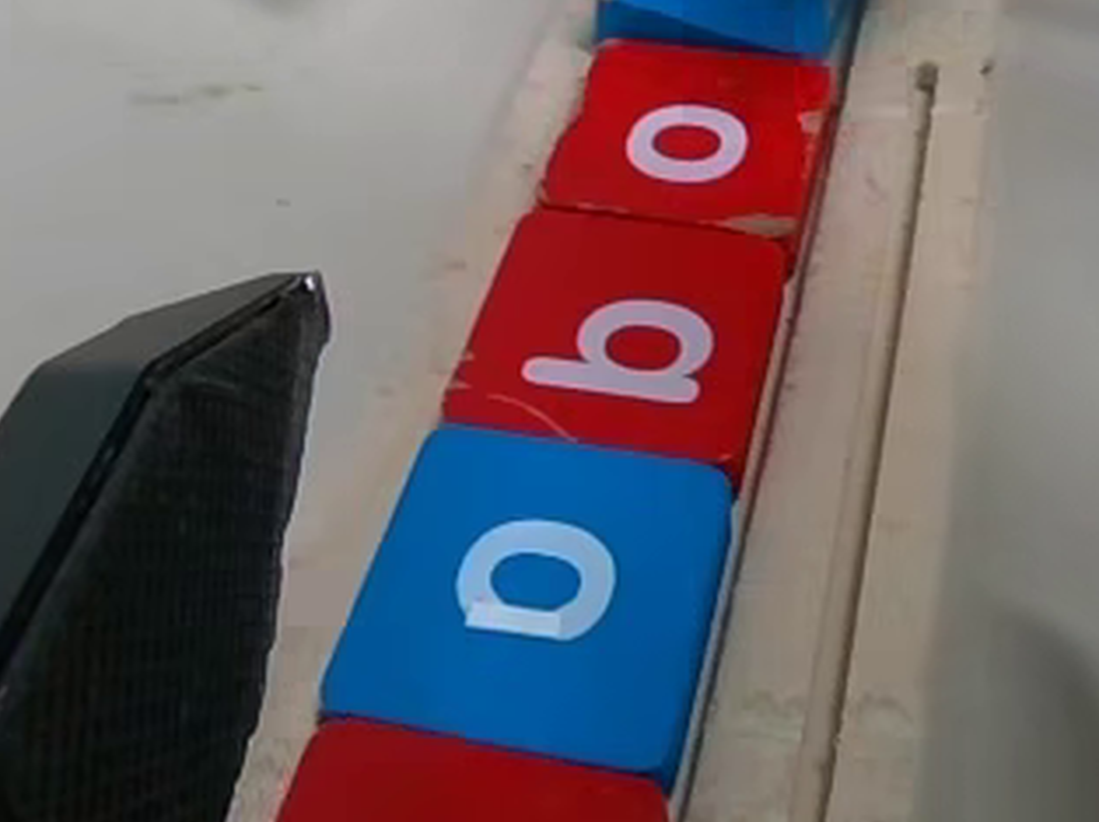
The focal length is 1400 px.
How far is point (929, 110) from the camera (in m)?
0.16
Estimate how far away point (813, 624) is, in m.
0.11
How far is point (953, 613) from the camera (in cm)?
12.7
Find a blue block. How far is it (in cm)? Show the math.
Location: (530, 617)
Edge pixels: (375, 560), (707, 631)
Span in pixels = √((707 − 375)² + (631 − 560)²) = 340 px
Real span ≈ 2.7 cm
Depth = focal length × real span ÷ span in pixels = 1400 × 2.7 ÷ 340 = 11.1 cm
